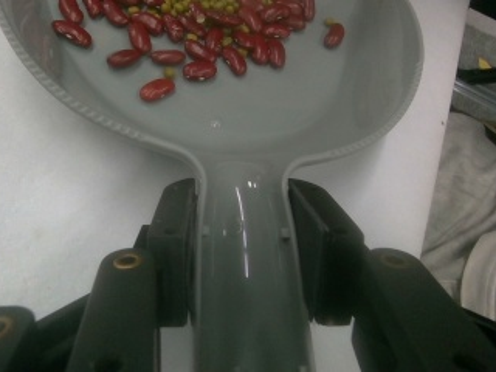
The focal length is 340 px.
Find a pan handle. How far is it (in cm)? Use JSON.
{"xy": [251, 324], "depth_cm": 7.6}
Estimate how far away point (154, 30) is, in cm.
14.6
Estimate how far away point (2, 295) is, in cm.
10.6
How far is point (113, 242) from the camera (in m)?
0.120
